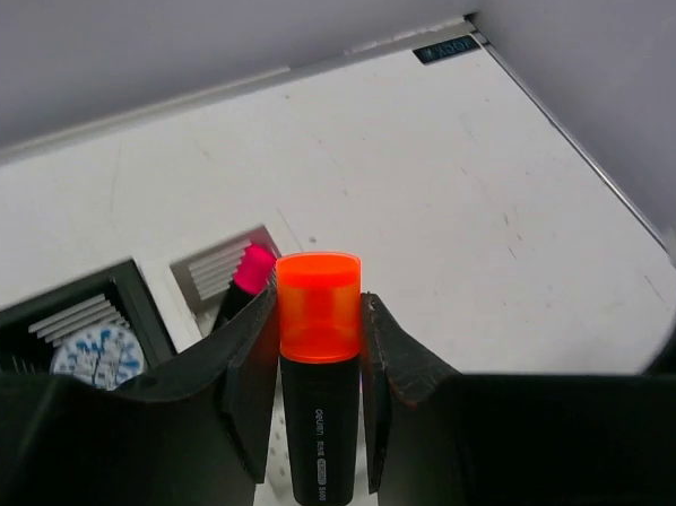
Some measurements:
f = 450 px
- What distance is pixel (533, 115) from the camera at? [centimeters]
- 61 cm
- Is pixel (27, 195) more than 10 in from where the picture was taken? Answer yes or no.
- Yes
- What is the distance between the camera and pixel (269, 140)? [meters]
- 0.53 m
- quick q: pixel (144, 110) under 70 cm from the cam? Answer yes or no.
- Yes
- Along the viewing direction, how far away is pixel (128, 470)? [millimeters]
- 29 mm
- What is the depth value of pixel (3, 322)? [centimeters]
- 27 cm
